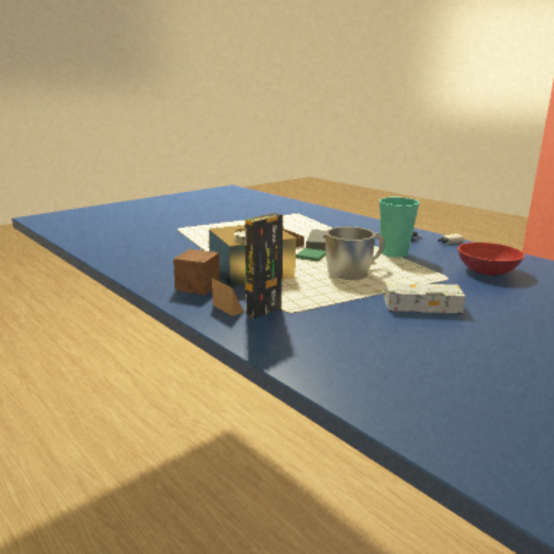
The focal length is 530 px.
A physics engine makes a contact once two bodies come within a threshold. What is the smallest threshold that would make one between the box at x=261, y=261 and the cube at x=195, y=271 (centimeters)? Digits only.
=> 11.2
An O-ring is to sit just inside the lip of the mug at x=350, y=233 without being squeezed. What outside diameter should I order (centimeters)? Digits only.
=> 8.4
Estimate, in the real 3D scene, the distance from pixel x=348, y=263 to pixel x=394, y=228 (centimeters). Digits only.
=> 17.4
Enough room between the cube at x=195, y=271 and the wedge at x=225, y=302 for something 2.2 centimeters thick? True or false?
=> True
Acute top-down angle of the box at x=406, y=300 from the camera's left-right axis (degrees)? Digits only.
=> 4
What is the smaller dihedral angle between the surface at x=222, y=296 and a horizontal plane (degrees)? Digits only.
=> 90
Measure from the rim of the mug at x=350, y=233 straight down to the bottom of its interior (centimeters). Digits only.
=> 7.0
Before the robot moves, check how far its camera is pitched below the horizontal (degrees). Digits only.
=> 21
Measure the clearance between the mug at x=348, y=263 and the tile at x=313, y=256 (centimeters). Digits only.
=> 4.1
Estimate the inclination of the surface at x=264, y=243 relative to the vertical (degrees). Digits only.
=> 0
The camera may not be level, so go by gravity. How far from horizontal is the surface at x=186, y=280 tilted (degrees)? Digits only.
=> 90
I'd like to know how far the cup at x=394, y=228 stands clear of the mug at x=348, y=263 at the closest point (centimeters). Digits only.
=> 5.5
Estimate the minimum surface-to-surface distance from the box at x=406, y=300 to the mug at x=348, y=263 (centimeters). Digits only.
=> 8.9
